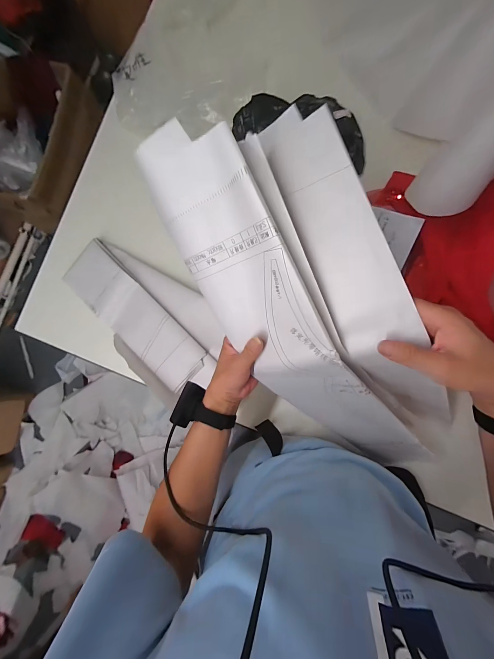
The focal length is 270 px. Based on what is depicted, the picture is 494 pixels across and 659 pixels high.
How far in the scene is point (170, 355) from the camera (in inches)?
23.59

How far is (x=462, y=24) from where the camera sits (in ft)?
1.621

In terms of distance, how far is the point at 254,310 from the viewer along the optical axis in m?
0.346

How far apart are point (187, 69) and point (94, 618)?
3.306 feet

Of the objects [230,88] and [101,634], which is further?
[230,88]

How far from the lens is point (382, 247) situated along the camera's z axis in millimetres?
294

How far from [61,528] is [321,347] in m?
2.095

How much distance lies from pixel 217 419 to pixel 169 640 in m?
0.219

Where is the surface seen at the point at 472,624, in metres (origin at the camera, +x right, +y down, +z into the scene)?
(0.176, 0.230, 0.210)

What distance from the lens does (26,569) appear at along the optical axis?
5.440 ft

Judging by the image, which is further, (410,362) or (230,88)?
(230,88)

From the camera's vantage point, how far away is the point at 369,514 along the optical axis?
0.319 meters

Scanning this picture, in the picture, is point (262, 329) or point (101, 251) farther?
point (101, 251)

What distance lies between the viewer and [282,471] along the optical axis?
15.41 inches

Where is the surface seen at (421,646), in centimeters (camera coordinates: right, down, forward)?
(12.0, 21.8, 18.5)

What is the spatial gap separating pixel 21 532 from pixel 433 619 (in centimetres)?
235.8

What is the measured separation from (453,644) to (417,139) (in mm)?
787

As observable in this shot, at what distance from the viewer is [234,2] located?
2.282 ft

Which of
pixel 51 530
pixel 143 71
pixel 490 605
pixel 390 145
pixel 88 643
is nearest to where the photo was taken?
pixel 88 643

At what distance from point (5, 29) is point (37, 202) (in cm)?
86.8

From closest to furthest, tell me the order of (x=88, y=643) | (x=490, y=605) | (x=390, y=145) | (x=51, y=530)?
1. (x=88, y=643)
2. (x=490, y=605)
3. (x=390, y=145)
4. (x=51, y=530)

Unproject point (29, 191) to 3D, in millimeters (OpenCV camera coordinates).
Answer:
(-889, -566, 1101)

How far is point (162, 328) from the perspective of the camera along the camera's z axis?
2.000ft
